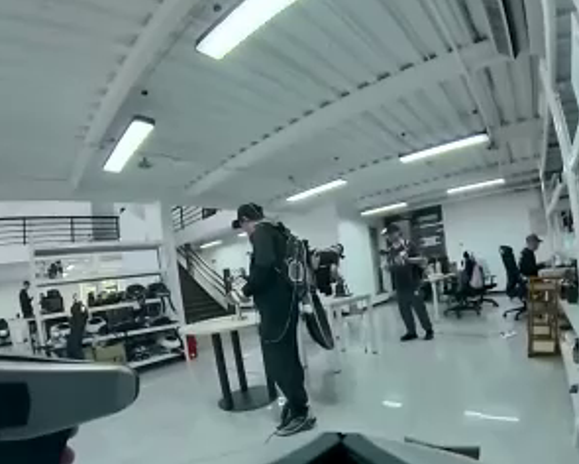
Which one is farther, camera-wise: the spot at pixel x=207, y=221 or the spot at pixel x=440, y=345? The spot at pixel x=207, y=221
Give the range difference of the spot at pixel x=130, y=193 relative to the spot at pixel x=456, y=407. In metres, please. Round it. 3.0m
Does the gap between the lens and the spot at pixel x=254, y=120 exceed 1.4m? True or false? True
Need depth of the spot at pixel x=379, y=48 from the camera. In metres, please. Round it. 2.3m
